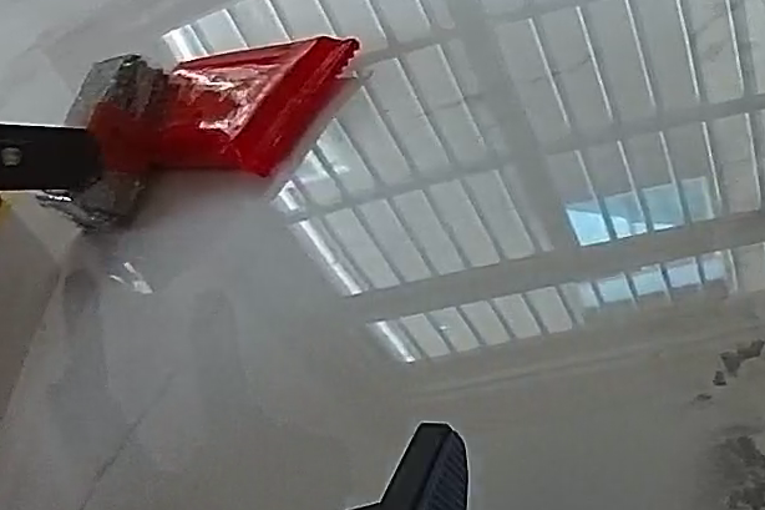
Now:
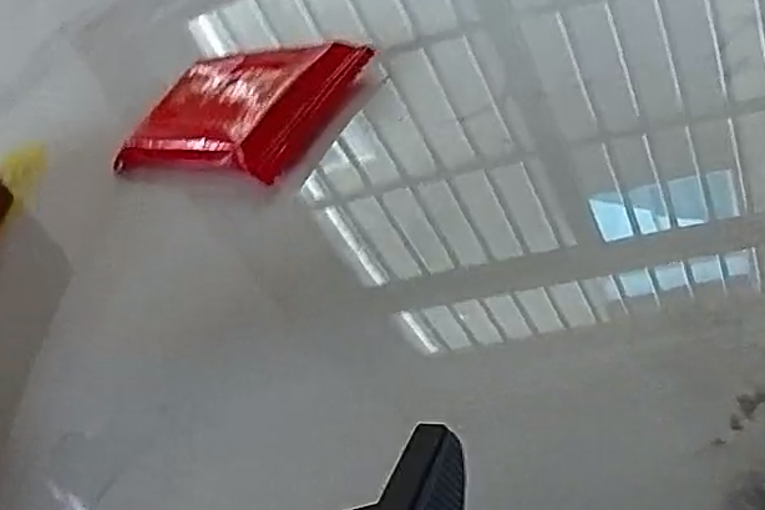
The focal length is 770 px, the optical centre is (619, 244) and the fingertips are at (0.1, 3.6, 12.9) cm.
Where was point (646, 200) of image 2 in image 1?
[621, 207]
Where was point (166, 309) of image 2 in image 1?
[153, 310]
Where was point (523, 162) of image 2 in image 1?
[498, 169]
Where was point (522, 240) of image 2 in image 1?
[498, 246]
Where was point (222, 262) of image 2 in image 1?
[205, 269]
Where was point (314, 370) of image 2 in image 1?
[297, 375]
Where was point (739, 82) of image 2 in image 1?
[711, 80]
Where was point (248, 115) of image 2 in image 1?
[239, 109]
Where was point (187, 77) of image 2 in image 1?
[168, 82]
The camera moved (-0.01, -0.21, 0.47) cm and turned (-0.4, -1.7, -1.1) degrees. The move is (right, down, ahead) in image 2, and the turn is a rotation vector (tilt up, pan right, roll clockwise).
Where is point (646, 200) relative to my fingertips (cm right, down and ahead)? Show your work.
In image 1: (621, 207)
Lens distortion: small
Without the rotation = (621, 207) rotated by (0.4, 1.7, 1.1) degrees = (645, 202)
Disparity in y = 202 - 200 = 2 px, too small to triangulate
Estimated depth ≈ 17.9 cm
Right of the camera = (x - centre x) × depth / focal length = (646 - 619) × 17.9 / 770 = 0.6 cm
Down from the camera = (y - centre y) × depth / focal length = (200 - 244) × 17.9 / 770 = -1.0 cm
From the fingertips = (right, down, depth) - fingertips = (0.6, -1.0, 17.9) - (0.1, 3.6, 12.9) = (0.5, -4.6, 5.0) cm
If I closed now, would that point be between the fingertips? no
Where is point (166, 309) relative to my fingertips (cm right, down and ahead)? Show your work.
In image 1: (153, 310)
Lens distortion: too large to triangulate
Estimated depth ≈ 19.9 cm
Right of the camera ≈ -13.4 cm
Down from the camera ≈ 1.9 cm
From the fingertips = (right, down, depth) - fingertips = (-13.4, 1.9, 19.9) - (0.1, 3.6, 12.9) = (-13.5, -1.7, 7.0) cm
If I closed now, would that point be between the fingertips? no
